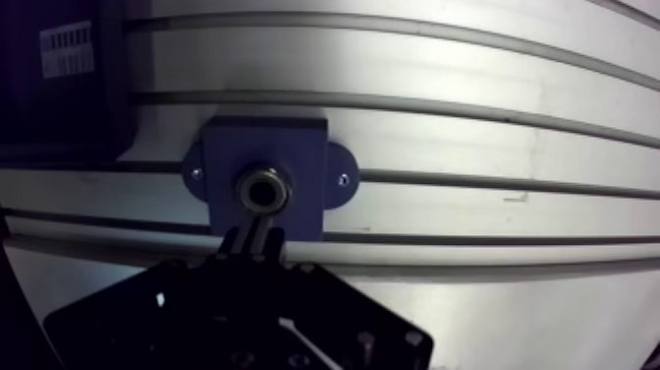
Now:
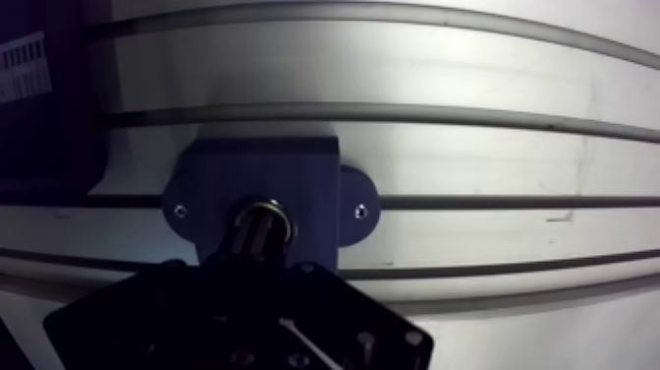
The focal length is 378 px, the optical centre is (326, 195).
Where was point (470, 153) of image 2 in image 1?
[436, 137]
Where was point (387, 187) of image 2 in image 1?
[366, 162]
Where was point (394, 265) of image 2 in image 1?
[371, 230]
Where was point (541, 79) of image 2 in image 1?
[497, 79]
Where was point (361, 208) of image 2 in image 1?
[344, 176]
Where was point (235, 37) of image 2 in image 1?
[251, 37]
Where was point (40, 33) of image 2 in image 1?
[88, 22]
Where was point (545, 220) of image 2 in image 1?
[502, 200]
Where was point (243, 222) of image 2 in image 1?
[250, 181]
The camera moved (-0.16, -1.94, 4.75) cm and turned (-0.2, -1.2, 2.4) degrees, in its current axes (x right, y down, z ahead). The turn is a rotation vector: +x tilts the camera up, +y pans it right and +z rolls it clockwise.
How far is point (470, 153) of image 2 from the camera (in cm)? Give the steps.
Same point in image 1: (436, 137)
Lens distortion: too large to triangulate
Depth: about 19.0 cm
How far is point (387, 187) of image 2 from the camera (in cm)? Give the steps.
Same point in image 1: (366, 162)
Lens distortion: small
Corrected for the turn = (366, 162) rotated by (0.2, 1.2, -2.4) degrees = (373, 159)
Disparity in y = 159 - 187 = -28 px
Pixels from centre = 159 - 195 = -36 px
Depth = (focal length * move down - pixels from centre * move ahead) / disparity = (378 * (-1.94) - (-36) * 4.75) / (-28) = (-733.32 - (-171)) / (-28) = -562.32 / (-28) = 20.1 cm
